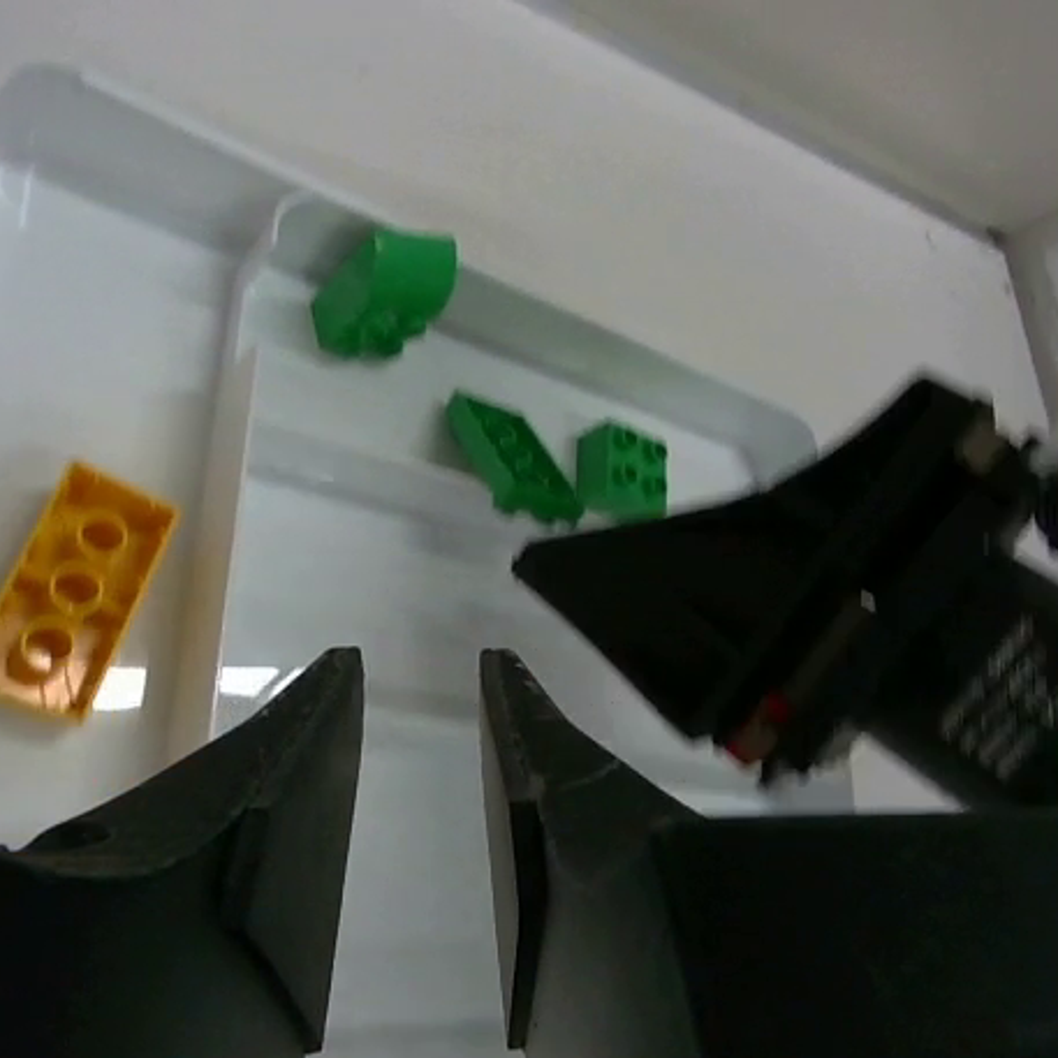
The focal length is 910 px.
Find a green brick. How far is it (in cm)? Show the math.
Position in the image: (619, 461)
Edges: (577, 471), (665, 471)
Size in the image = 665 − 577 = 88 px
True size ≈ 3.6 cm
Depth = focal length × true size / size in the image = 910 × 3.6 / 88 = 37.2 cm
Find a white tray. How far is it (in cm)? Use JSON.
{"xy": [116, 322], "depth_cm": 27.9}
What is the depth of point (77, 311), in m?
0.273
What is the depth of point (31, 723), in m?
0.236
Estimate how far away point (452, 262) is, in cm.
29.7
